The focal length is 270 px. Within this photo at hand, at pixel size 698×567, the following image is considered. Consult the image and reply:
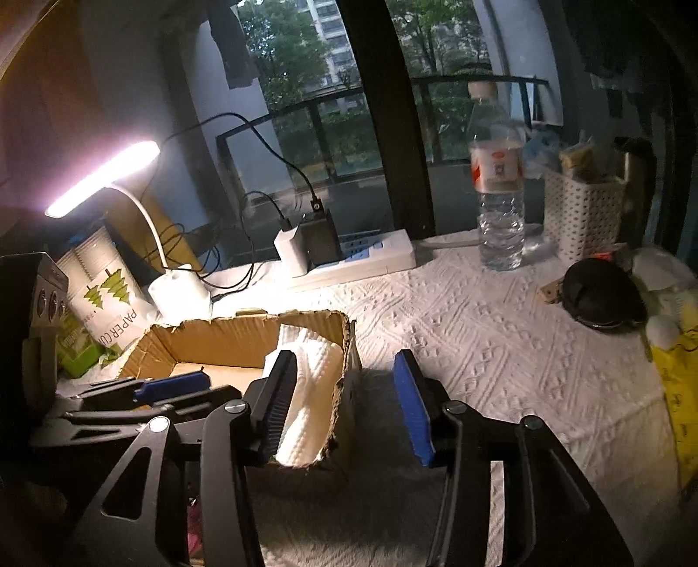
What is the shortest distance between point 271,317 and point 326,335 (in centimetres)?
5.2

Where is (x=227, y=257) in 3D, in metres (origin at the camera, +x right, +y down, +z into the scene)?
(-0.249, -0.059, 0.531)

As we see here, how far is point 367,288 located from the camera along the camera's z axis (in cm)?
34.1

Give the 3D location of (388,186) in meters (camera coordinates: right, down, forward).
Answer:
(0.072, -0.166, 0.426)

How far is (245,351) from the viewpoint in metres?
0.26

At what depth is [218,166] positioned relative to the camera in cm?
46.5

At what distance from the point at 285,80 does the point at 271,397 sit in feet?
1.68

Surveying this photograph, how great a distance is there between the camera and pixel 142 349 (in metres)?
0.26

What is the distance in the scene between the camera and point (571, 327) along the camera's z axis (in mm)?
195

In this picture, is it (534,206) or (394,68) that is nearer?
(394,68)

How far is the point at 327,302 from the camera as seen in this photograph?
0.34 meters

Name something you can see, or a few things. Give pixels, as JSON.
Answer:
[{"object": "yellow bag", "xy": [681, 384]}, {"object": "water bottle", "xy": [497, 183]}, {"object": "wall", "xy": [350, 392]}]

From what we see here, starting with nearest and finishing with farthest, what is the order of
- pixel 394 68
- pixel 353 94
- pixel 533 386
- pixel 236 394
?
pixel 236 394
pixel 533 386
pixel 394 68
pixel 353 94

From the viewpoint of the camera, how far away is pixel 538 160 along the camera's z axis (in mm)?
269

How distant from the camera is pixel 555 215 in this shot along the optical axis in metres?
0.27

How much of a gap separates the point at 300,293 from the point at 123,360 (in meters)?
0.35

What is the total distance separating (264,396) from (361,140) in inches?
18.23

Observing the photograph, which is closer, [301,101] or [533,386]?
[533,386]
